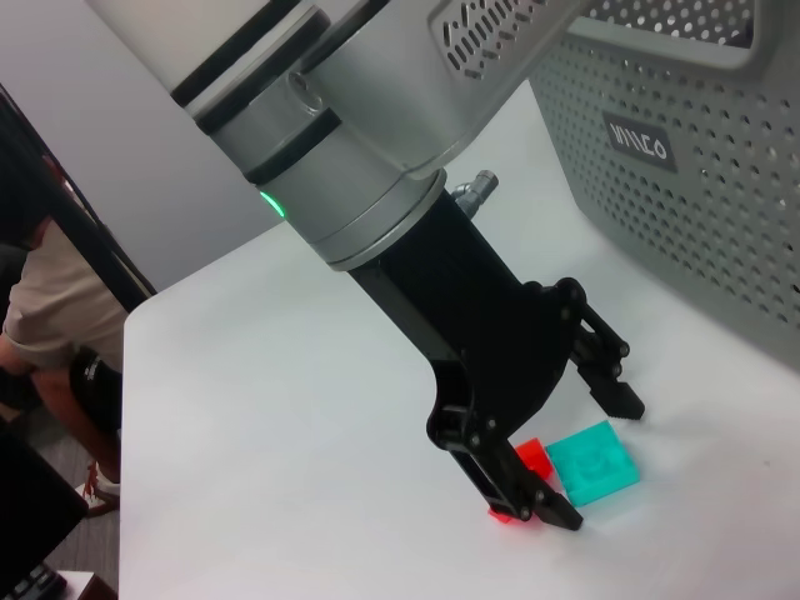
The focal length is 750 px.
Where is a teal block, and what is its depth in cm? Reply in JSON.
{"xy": [596, 461], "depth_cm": 33.7}
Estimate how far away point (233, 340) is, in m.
0.594
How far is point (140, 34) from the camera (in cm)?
20.8
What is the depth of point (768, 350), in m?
0.346
